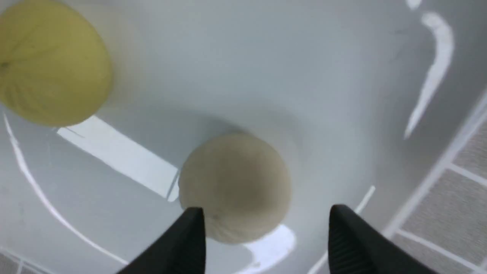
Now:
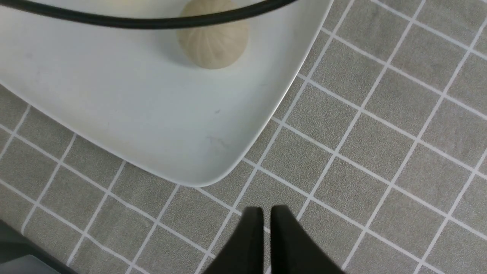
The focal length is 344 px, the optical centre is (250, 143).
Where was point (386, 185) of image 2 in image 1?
out of view
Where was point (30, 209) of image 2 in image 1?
out of view
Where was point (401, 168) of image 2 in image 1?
out of view
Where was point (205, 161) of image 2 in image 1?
out of view
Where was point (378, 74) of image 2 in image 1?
out of view
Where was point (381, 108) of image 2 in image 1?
out of view
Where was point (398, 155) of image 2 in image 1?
out of view
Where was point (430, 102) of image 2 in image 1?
out of view
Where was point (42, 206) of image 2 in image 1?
out of view
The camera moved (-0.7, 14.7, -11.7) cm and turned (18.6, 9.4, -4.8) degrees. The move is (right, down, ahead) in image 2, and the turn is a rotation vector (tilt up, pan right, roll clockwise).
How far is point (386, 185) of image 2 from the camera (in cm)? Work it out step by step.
In image 1: out of view, so can't triangulate
Estimated depth ≈ 27.4 cm
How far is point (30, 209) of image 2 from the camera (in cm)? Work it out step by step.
In image 1: out of view, so can't triangulate
Estimated depth ≈ 29.7 cm
